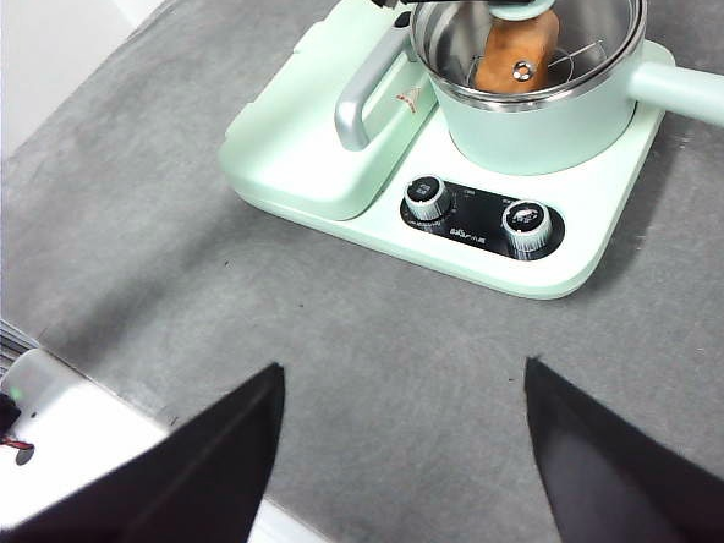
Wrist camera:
Prompt: For the gripper to line itself up with the orange-brown potato at 514,50, does it need to move left or right?
Response: Right.

Prompt: Should the gripper move up or down in the image if it needs to get away from the steamer at 537,127?
Response: Down.

Prompt: Must the steamer at 537,127 travel right to line up horizontally with the gripper, which stays where it is? Reply YES or NO.
Response: NO.

